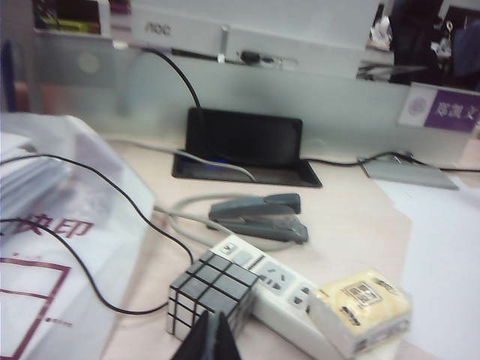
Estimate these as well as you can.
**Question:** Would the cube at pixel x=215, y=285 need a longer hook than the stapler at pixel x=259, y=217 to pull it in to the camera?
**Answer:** no

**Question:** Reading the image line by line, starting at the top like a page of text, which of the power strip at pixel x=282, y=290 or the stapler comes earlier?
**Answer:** the stapler

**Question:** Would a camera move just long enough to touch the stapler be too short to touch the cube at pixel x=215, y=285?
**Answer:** no

